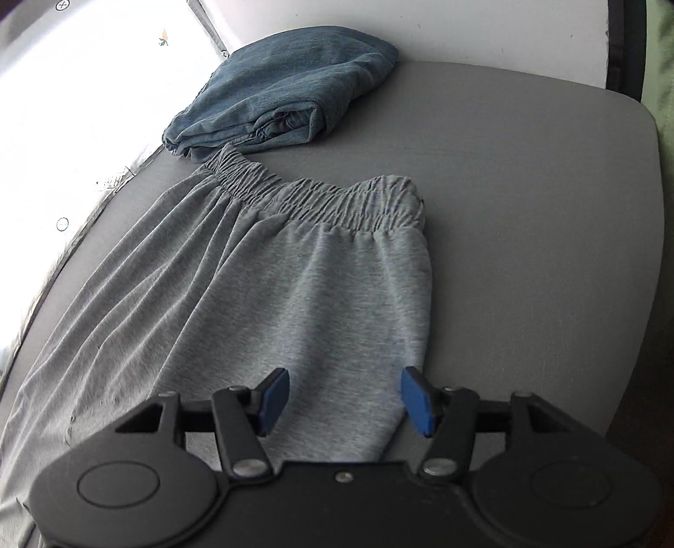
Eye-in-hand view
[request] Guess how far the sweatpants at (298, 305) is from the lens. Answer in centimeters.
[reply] Maybe 20.1 cm.
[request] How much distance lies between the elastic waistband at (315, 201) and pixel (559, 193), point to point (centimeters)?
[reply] Roughly 19.0 cm.
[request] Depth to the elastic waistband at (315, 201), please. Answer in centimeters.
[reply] Estimated at 25.5 cm.
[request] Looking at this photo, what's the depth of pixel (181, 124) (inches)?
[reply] That's 16.9 in.
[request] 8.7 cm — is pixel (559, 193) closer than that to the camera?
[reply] no
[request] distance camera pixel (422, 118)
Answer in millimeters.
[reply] Looks like 295 mm.
